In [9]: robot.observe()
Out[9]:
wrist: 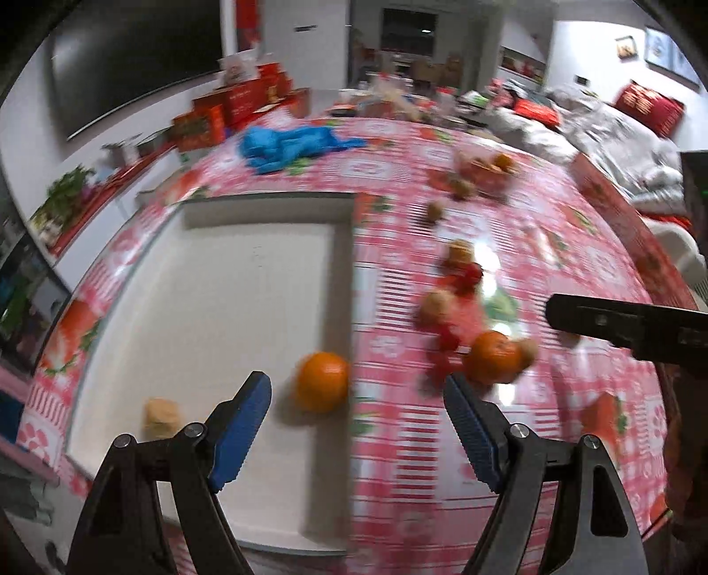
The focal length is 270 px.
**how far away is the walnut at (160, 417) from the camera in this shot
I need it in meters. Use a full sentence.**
The distance between the lens and the walnut at (160, 417) is 0.126 meters.

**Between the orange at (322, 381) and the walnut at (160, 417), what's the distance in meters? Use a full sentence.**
The 3D distance between the orange at (322, 381) and the walnut at (160, 417) comes to 0.108 meters.

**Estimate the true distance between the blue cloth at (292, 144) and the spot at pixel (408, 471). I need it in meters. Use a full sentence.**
The straight-line distance between the blue cloth at (292, 144) and the spot at pixel (408, 471) is 0.446 meters.

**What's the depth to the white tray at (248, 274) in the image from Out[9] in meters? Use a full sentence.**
From the lens, the white tray at (248, 274) in the image from Out[9] is about 0.232 meters away.

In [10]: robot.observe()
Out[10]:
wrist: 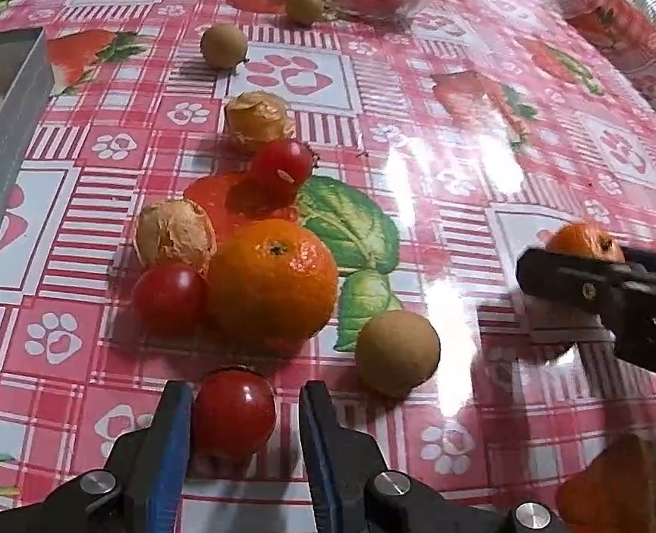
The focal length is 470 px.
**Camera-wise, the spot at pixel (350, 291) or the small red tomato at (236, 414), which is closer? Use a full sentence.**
In this photo, of the spot at pixel (350, 291) and the small red tomato at (236, 414), the one closer to the camera is the small red tomato at (236, 414).

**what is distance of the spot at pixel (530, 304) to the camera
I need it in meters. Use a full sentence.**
Relative to the camera, the spot at pixel (530, 304) sits at a depth of 0.182 meters.

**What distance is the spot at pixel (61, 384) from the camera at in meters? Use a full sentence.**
The spot at pixel (61, 384) is at a depth of 0.121 meters.

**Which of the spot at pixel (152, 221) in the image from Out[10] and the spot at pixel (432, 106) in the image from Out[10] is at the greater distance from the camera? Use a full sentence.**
Checking the spot at pixel (152, 221) in the image from Out[10] against the spot at pixel (432, 106) in the image from Out[10], the farther from the camera turns out to be the spot at pixel (432, 106) in the image from Out[10].

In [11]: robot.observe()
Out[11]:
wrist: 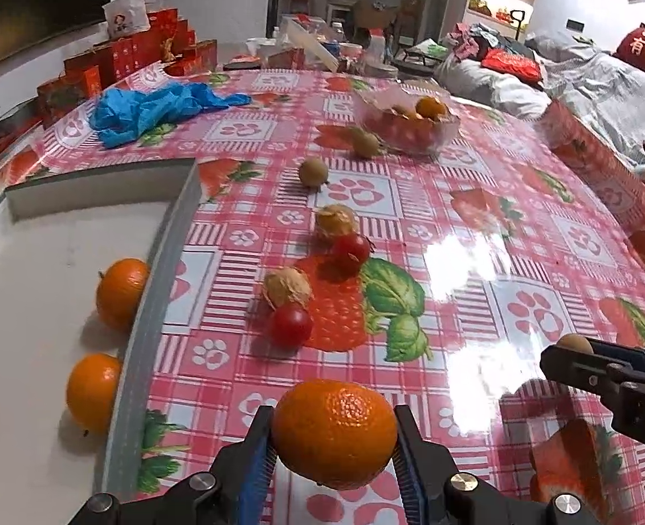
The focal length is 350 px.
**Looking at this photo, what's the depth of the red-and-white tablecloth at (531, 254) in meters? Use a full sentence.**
Seen from the camera, the red-and-white tablecloth at (531, 254) lies at a depth of 0.265 meters.

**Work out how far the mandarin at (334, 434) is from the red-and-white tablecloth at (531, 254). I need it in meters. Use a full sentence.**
The mandarin at (334, 434) and the red-and-white tablecloth at (531, 254) sit about 0.258 meters from each other.

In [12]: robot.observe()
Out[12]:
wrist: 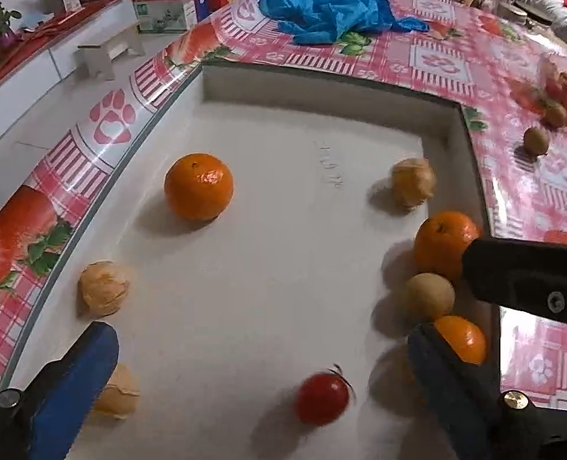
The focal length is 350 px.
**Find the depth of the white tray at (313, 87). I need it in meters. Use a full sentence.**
From the lens, the white tray at (313, 87) is about 0.251 meters away.

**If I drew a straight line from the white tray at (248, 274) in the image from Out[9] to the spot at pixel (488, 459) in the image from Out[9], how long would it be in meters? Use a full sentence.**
The distance separating the white tray at (248, 274) in the image from Out[9] and the spot at pixel (488, 459) in the image from Out[9] is roughly 0.227 meters.

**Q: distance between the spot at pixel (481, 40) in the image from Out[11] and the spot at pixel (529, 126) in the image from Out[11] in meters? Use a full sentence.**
The real-world distance between the spot at pixel (481, 40) in the image from Out[11] and the spot at pixel (529, 126) in the image from Out[11] is approximately 2.265 meters.

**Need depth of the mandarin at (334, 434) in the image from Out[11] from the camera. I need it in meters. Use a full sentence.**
In camera coordinates, the mandarin at (334, 434) in the image from Out[11] has a depth of 0.085 meters.

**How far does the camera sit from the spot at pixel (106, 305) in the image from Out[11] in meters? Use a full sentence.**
The spot at pixel (106, 305) in the image from Out[11] appears at a camera distance of 0.155 meters.

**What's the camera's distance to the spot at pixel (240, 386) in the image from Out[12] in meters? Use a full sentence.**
The camera depth at the spot at pixel (240, 386) in the image from Out[12] is 0.148 meters.

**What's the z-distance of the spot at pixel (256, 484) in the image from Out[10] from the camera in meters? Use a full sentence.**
The estimated depth of the spot at pixel (256, 484) in the image from Out[10] from the camera is 0.120 meters.

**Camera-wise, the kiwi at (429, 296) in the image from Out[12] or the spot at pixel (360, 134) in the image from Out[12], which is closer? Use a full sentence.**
Comparing the kiwi at (429, 296) in the image from Out[12] with the spot at pixel (360, 134) in the image from Out[12], the nearer to the camera is the kiwi at (429, 296) in the image from Out[12].

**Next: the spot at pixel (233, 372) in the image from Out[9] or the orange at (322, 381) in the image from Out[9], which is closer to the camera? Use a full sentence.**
Between the spot at pixel (233, 372) in the image from Out[9] and the orange at (322, 381) in the image from Out[9], the one more in the foreground is the orange at (322, 381) in the image from Out[9].

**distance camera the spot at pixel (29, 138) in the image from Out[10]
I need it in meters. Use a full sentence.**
As far as I can tell, the spot at pixel (29, 138) in the image from Out[10] is 0.174 meters from the camera.

